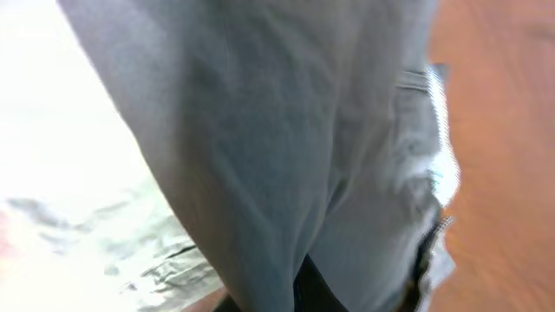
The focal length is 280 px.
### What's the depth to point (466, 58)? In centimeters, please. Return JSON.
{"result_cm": 30.7}

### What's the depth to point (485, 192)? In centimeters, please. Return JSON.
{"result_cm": 35.8}

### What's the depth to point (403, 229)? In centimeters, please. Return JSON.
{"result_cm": 37.6}

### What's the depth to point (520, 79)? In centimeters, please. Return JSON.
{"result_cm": 33.3}

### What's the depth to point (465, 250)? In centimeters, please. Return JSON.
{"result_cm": 37.1}

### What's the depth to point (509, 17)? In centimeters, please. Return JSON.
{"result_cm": 31.0}

